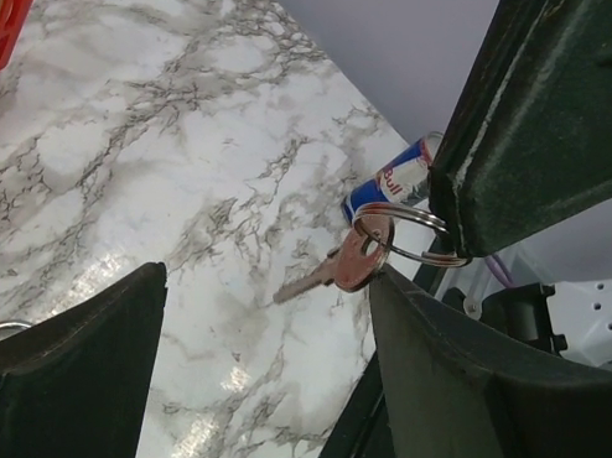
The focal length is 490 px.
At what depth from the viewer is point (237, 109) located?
1.734ft

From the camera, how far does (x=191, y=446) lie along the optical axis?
1.173ft

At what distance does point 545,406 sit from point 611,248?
757mm

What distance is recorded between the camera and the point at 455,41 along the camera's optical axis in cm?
61.7

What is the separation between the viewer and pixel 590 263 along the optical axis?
717 mm

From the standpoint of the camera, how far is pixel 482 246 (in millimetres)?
78

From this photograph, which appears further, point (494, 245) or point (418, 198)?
point (418, 198)

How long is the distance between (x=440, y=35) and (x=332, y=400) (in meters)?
0.47

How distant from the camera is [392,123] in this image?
0.70 m

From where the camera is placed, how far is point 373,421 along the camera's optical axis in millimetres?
460

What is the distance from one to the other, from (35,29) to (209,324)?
0.31 meters

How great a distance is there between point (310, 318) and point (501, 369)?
39.9 cm

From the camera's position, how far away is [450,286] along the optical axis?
60.5 cm

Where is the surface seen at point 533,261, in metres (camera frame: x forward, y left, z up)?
(0.738, -0.340, -0.049)

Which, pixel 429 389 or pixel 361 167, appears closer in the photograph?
pixel 429 389

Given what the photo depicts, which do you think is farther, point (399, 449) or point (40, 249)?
point (40, 249)

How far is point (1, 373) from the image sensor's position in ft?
0.23

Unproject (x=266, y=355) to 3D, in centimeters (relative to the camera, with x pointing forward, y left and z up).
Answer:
(42.4, 3.4, -11.0)

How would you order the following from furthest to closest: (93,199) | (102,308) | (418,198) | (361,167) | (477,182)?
(361,167) → (418,198) → (93,199) → (102,308) → (477,182)

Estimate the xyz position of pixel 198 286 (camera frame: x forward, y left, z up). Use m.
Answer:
(0.414, 0.092, -0.049)

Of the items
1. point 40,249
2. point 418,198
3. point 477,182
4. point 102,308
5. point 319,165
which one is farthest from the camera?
point 319,165

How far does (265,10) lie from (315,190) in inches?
10.71

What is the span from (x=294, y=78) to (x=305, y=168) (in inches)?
5.33
